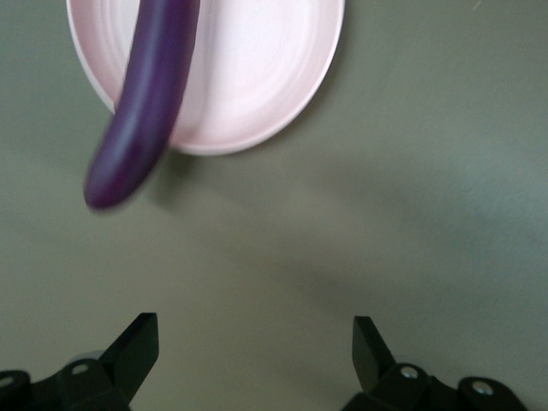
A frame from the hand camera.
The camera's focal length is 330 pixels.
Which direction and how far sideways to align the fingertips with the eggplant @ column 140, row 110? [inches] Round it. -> left 3 inches
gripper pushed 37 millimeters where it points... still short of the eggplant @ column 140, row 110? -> yes
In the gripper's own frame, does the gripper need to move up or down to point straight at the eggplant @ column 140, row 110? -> up
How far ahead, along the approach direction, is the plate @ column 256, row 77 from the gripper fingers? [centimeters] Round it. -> around 10 centimeters
